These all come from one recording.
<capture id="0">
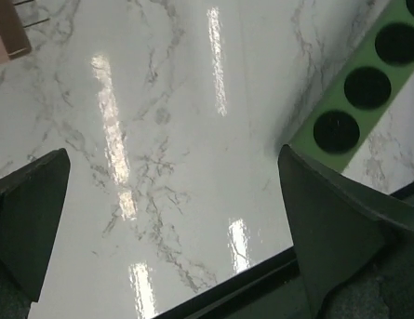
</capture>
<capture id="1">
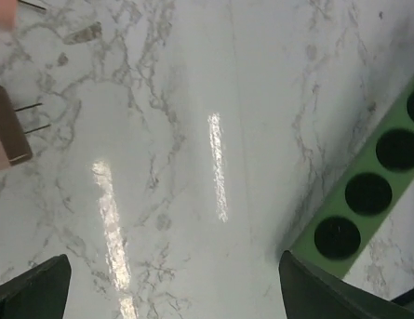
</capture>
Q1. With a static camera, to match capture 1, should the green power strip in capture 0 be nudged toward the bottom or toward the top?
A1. Toward the bottom

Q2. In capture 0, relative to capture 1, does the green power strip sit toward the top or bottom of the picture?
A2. Top

